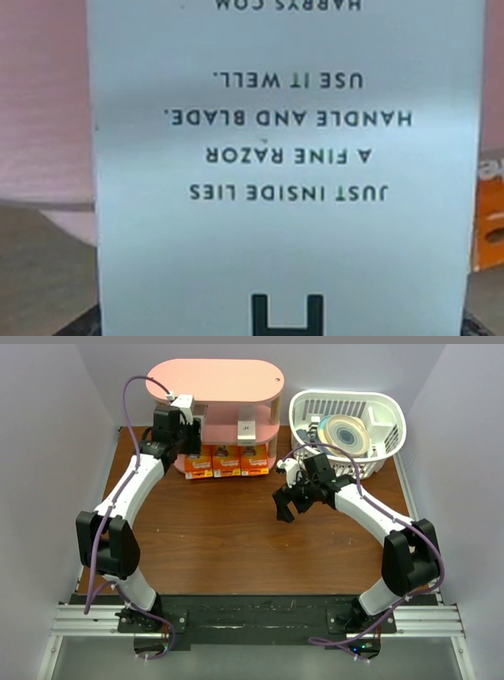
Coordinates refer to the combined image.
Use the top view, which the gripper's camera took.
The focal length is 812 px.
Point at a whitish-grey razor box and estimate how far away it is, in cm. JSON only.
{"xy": [287, 98], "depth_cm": 11.2}
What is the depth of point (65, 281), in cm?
36.0
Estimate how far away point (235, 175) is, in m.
0.113
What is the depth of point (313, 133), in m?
0.113
